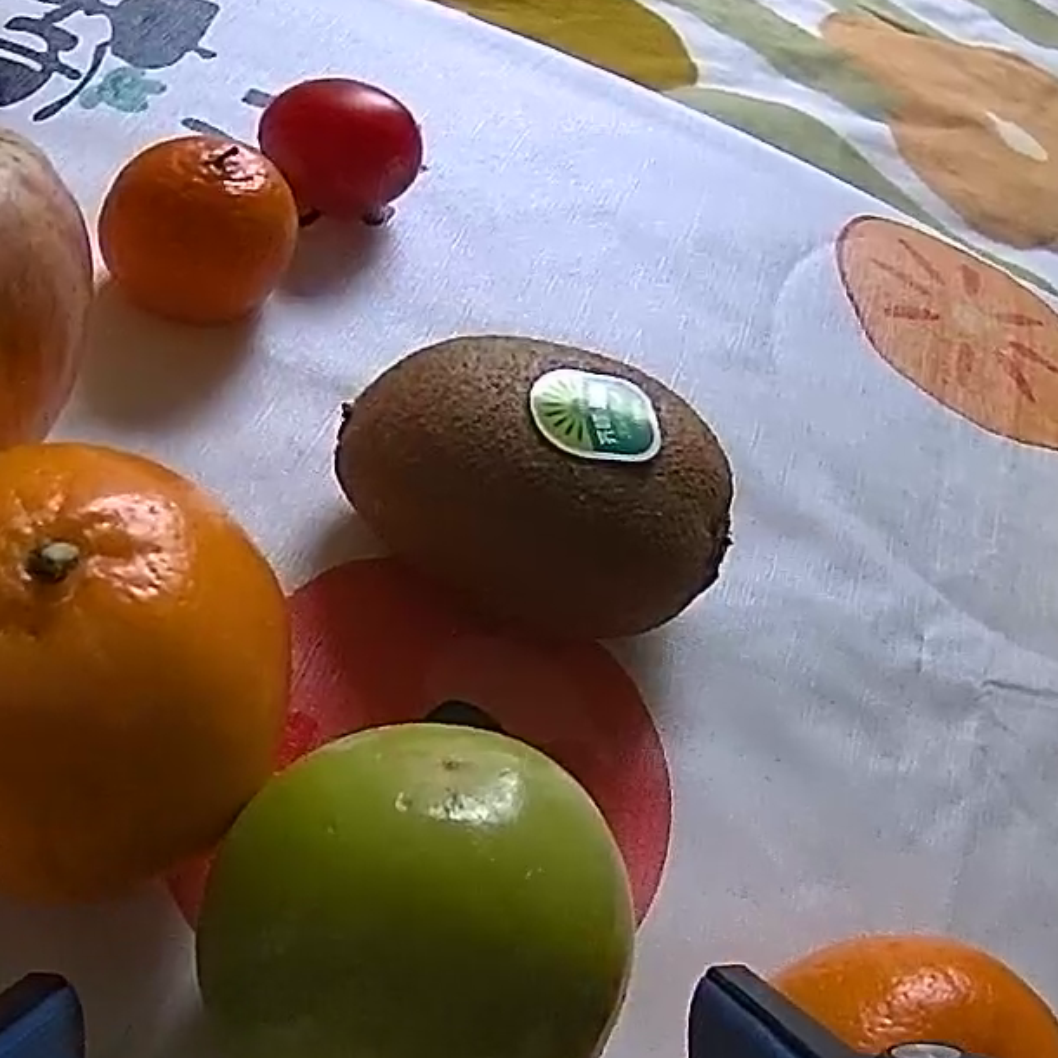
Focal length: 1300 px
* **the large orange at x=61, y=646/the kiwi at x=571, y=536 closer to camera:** the large orange
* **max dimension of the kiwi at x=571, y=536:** 6.4 centimetres
